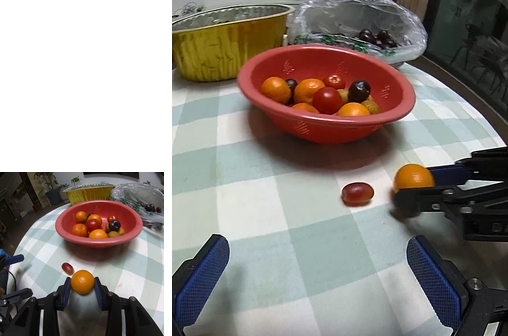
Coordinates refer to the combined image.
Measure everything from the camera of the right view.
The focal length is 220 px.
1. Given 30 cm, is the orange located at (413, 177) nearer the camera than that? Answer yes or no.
Yes
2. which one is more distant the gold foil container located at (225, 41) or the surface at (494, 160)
The gold foil container located at (225, 41)
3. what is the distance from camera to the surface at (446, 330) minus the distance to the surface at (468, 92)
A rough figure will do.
About -172 cm
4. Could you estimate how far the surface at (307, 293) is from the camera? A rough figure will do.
About 13 cm
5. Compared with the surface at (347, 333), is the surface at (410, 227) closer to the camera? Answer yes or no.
No
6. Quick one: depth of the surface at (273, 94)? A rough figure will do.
About 22 cm
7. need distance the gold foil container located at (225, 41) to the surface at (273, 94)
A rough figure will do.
About 13 cm
